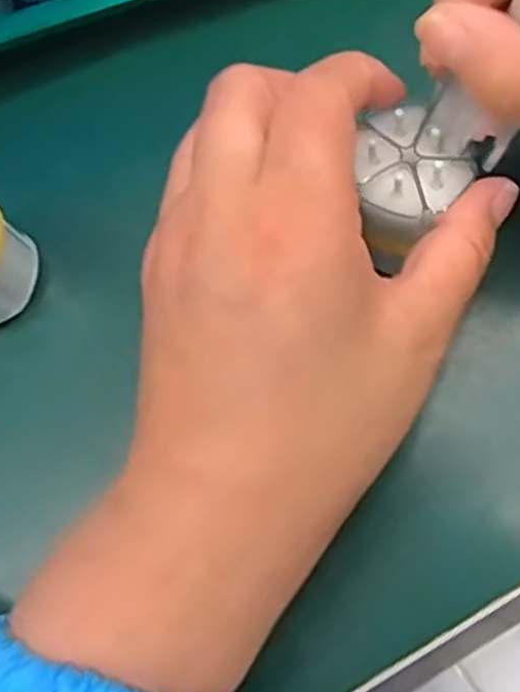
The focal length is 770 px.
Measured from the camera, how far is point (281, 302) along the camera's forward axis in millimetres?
180

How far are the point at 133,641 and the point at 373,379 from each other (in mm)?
80

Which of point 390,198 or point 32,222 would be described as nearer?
point 390,198

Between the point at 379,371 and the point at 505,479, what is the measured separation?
104mm

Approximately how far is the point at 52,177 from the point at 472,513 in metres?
0.20

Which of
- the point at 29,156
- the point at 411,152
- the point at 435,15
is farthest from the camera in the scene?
the point at 29,156

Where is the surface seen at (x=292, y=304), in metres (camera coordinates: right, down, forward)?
(0.008, -0.010, 0.180)

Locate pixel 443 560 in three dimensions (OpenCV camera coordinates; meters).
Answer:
(0.062, 0.070, 0.264)

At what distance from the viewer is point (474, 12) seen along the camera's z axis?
0.17 metres

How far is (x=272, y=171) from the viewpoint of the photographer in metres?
0.18

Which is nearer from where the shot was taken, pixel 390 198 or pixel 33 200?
pixel 390 198

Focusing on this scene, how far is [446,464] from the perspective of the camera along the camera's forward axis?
26.9 cm

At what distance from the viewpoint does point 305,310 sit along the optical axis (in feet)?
0.59

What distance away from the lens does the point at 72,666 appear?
0.19 meters

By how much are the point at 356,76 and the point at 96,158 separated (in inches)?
5.49

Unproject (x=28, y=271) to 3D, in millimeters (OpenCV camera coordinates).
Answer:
(-79, -28, 281)

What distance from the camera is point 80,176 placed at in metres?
0.30

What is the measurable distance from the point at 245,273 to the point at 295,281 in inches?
0.47

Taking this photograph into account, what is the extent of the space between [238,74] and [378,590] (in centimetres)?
16.7

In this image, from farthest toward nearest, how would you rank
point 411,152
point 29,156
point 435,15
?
point 29,156 → point 411,152 → point 435,15

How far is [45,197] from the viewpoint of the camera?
301 millimetres

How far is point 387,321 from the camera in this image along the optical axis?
0.19m

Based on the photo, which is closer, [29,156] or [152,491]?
[152,491]
